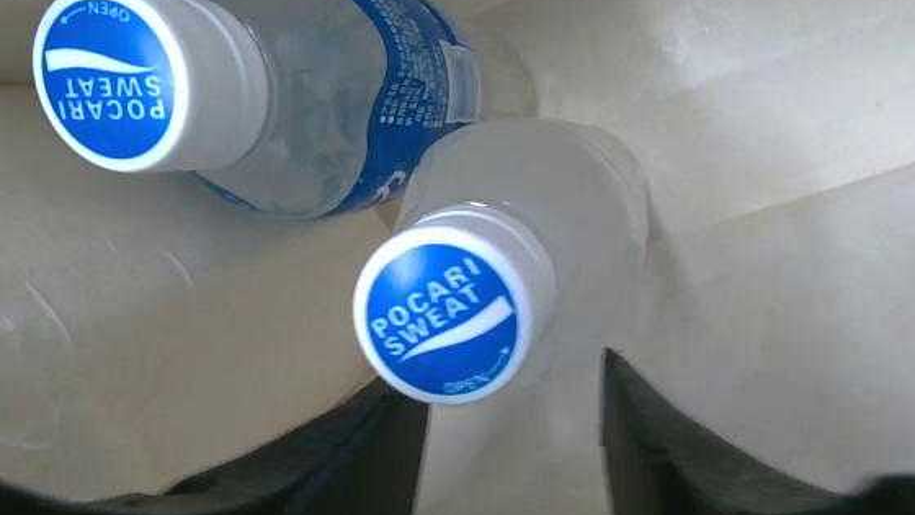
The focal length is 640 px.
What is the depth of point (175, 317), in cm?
14.2
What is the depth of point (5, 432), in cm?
10.4
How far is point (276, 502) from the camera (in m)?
0.067
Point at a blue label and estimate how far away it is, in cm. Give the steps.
Location: (441, 306)
Endpoints: (387, 264), (498, 375)
Apparent span = √((498 − 387)² + (375 − 264)²) = 157 px
Physical span ≈ 2.5 cm
Distance = focal length × physical span ÷ apparent span = 640 × 2.5 ÷ 157 = 10.2 cm
